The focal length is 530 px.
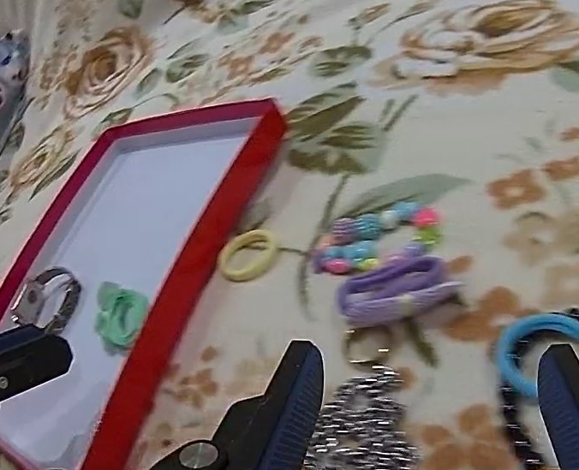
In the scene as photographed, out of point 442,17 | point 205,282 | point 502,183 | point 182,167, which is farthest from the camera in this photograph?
point 182,167

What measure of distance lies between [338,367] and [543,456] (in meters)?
0.098

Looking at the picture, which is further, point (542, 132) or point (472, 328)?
point (542, 132)

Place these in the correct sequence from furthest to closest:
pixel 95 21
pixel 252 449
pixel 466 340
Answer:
pixel 95 21 > pixel 466 340 > pixel 252 449

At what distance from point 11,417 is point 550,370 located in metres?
0.374

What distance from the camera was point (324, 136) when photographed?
35.8cm

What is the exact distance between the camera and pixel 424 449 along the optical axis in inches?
6.92

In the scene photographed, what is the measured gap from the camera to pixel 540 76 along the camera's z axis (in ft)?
0.890

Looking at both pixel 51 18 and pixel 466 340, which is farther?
pixel 51 18

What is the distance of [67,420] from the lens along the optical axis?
0.999ft

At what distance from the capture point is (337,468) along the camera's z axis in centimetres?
18.8

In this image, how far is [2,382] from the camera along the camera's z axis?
0.195 metres

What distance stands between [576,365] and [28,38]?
0.942 meters

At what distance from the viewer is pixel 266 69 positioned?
47.6 cm

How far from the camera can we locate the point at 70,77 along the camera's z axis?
719 mm

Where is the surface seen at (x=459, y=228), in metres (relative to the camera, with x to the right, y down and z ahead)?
(0.080, -0.003, 0.241)

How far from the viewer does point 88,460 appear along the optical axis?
0.237 m

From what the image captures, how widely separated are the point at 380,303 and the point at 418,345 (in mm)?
24

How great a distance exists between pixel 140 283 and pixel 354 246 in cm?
15.8

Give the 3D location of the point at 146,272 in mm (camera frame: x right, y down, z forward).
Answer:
(-99, 26, 353)

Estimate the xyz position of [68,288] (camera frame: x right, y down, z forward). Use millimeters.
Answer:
(-180, 42, 396)

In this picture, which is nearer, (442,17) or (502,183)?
(502,183)

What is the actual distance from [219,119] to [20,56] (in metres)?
0.623
